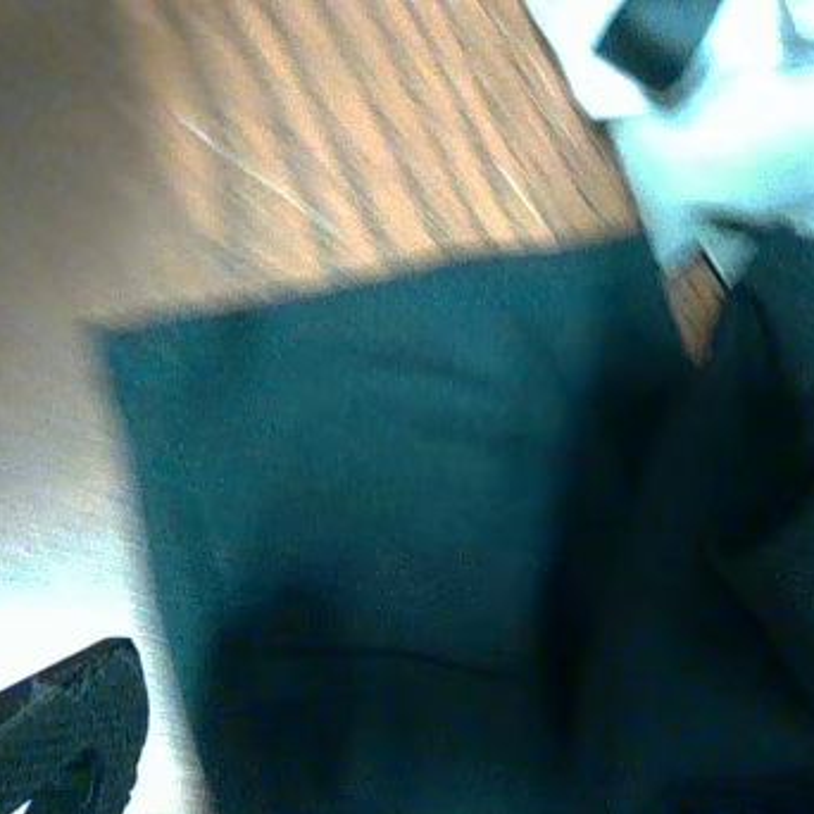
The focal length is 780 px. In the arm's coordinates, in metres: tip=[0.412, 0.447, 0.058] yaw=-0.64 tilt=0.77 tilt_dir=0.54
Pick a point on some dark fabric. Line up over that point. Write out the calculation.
Dark fabric: pixel (505, 527)
Going straight down, the gripper lands at: (410, 680)
Offset right in the picture ~ 0.019 m
Offset up in the picture ~ 0.032 m
Picture right, in the arm's axes = (cos(yaw), sin(yaw)) = (cos(-0.64), sin(-0.64)) = (0.802, -0.597)
Picture up, in the arm's axes = (-sin(yaw), cos(yaw)) = (0.597, 0.802)
Move = offset right * picture right + offset up * picture up = 0.019 * (0.802, -0.597) + 0.032 * (0.597, 0.802) = (0.034, 0.014) m
New position = tip + move = (0.412, 0.447) + (0.034, 0.014) = (0.446, 0.461) m
Length of the move = sqrt(0.034**2 + 0.014**2) = 0.037 m
Lined up before the move (within 0.02 m)? 0.037 >= 0.02, so no
